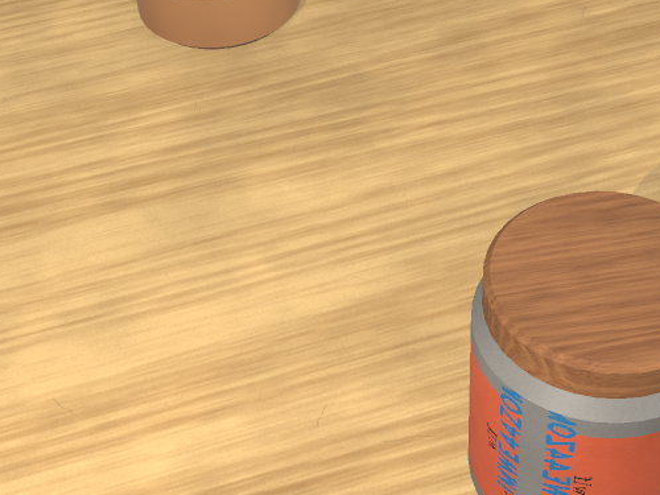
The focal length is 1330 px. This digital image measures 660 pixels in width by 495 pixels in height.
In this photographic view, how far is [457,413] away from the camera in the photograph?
476mm

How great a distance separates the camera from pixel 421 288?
1.707ft

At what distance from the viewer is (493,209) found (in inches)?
21.62

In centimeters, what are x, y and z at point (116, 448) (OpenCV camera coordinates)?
(-7.5, 7.1, 47.5)

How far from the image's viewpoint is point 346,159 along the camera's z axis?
0.58 meters

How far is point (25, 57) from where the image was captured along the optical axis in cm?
64.1

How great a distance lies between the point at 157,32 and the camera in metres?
0.64

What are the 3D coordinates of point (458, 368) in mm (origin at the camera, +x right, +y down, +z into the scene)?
(48, 45, 490)

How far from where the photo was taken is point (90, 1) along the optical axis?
2.201ft

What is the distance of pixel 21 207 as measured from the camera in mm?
567

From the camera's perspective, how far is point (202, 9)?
2.024ft
